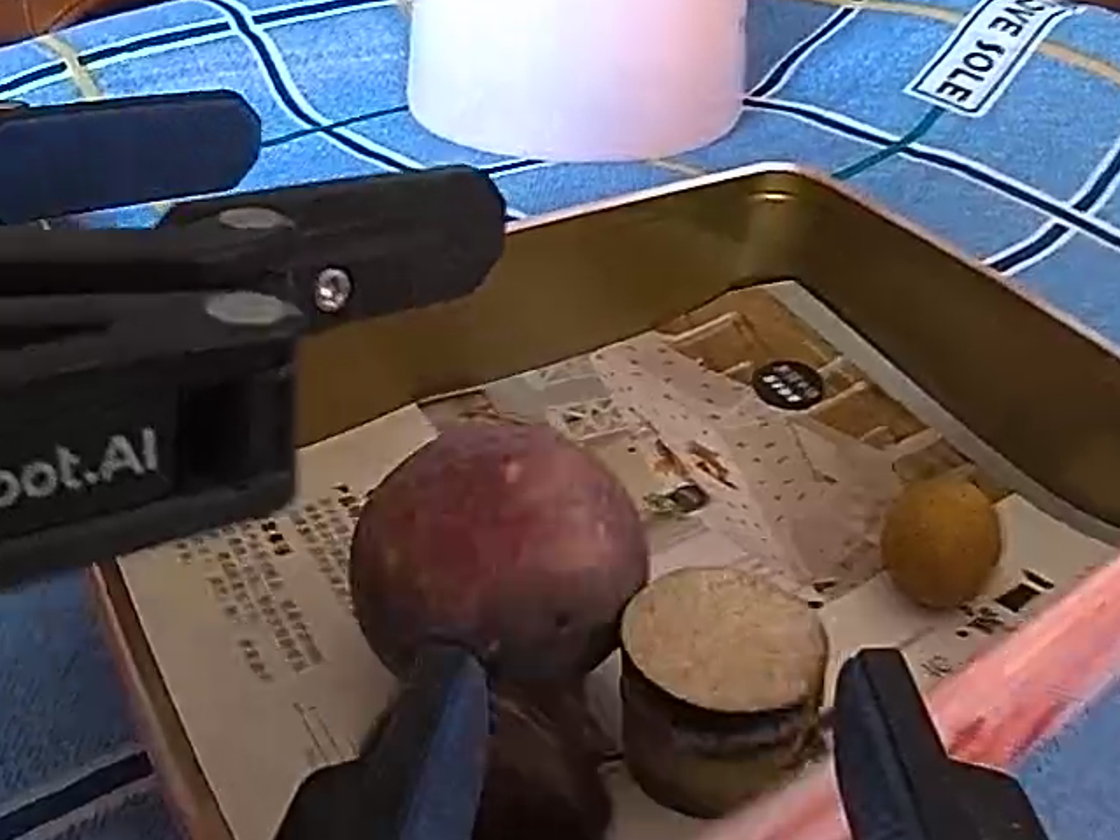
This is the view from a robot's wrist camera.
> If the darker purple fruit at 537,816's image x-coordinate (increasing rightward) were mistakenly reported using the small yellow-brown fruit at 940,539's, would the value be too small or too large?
too large
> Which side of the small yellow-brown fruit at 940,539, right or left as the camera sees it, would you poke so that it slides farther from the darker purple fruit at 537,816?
left
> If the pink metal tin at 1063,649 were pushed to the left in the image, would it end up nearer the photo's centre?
yes
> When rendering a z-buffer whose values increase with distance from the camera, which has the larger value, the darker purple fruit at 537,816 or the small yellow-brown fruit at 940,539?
the small yellow-brown fruit
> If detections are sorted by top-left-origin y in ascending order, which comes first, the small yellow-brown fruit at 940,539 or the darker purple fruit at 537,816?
the small yellow-brown fruit
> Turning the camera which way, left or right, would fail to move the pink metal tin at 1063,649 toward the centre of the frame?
left
